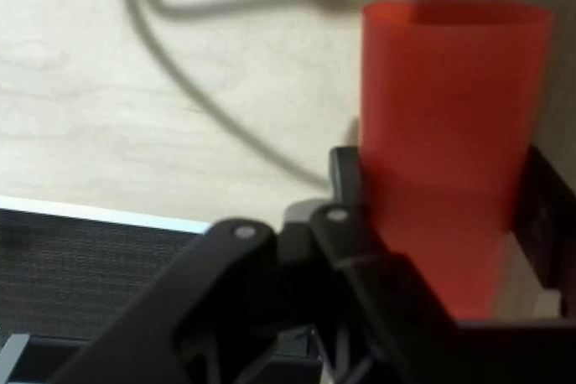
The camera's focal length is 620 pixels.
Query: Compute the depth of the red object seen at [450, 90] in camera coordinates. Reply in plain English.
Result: The camera sees the red object seen at [450, 90] at a depth of 13.9cm.
